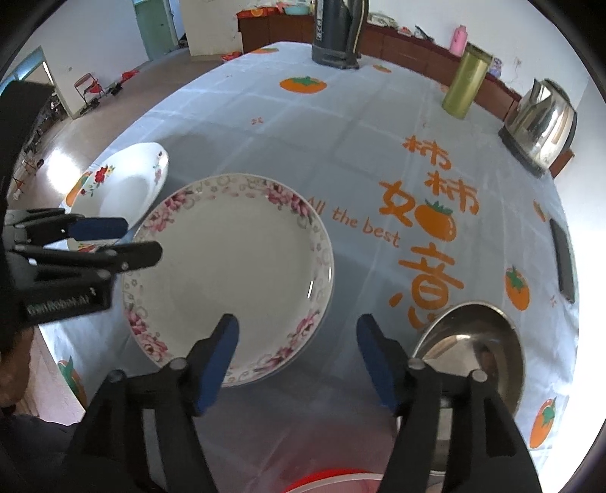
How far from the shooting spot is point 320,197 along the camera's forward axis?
233 mm

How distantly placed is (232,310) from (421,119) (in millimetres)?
420

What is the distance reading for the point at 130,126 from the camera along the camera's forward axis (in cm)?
32.4

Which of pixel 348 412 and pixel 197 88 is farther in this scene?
pixel 197 88

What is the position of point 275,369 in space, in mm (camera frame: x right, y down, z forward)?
(-13, 65, 127)

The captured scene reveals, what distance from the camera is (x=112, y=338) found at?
17.1cm

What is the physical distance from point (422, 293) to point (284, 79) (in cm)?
44.8

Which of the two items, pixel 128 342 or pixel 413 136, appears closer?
pixel 128 342

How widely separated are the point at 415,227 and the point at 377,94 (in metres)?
0.306

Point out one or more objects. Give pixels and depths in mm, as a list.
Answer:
- pink-flowered plate [231, 276]: 189 mm

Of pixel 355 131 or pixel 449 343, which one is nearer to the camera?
pixel 449 343

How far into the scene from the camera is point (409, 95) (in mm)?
356

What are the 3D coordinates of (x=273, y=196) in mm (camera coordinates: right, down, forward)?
(-19, -53, 191)

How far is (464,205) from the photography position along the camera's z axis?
23.4cm

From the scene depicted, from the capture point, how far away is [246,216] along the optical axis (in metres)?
0.198

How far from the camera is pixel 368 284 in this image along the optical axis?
0.641ft

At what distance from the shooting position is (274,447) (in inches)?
5.51

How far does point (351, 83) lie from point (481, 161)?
0.946ft
